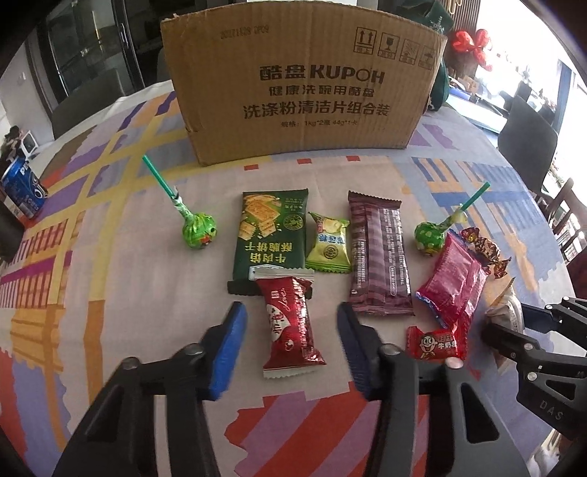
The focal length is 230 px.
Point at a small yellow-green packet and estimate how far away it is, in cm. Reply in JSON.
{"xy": [329, 255], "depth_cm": 14.5}
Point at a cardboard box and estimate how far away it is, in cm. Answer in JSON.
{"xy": [266, 76], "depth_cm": 13.2}
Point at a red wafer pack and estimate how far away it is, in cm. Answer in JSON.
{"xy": [294, 355], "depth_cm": 10.8}
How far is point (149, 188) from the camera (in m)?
0.192
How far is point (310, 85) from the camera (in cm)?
14.3
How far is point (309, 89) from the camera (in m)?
0.147
